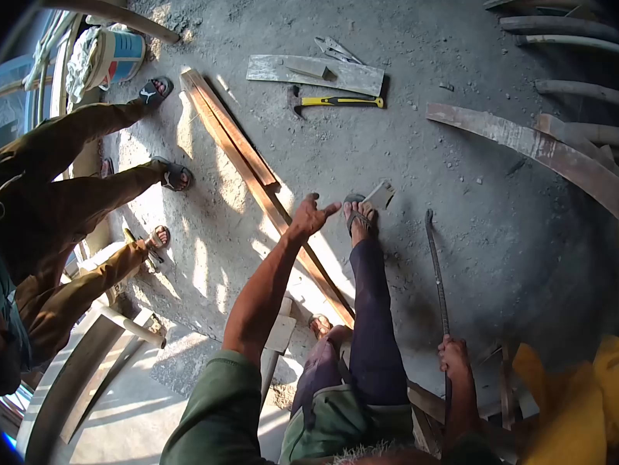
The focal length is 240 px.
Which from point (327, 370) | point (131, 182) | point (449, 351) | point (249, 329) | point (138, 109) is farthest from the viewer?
point (138, 109)

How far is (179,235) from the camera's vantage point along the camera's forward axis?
1093 millimetres

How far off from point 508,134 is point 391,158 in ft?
1.492

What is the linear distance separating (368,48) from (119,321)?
1650 mm

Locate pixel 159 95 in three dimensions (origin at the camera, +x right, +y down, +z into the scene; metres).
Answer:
(-0.648, -0.594, 0.747)

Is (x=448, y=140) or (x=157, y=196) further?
(x=157, y=196)

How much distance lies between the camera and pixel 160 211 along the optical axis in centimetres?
104.9

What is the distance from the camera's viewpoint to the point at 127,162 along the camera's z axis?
0.950 metres

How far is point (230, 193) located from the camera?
3.072 ft

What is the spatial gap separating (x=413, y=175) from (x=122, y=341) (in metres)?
1.907

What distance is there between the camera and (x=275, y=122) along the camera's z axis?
79.2 centimetres

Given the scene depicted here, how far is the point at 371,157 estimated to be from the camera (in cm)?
79.1

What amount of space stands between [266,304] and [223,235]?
74.9cm

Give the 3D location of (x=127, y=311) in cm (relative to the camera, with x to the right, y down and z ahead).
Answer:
(-148.1, 61.8, 143.6)

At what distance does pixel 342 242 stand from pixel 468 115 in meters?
0.663

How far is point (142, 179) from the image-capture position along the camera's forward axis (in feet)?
2.357

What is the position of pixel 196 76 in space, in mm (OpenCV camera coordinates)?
(-438, -600, 695)

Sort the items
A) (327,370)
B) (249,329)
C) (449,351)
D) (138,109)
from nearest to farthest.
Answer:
(249,329) < (449,351) < (327,370) < (138,109)

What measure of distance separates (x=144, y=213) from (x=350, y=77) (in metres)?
1.185

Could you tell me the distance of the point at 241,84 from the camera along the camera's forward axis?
2.397 ft

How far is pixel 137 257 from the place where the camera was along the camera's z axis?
39.00 inches

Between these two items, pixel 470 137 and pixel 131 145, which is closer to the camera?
pixel 470 137

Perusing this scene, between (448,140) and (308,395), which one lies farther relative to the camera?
(448,140)
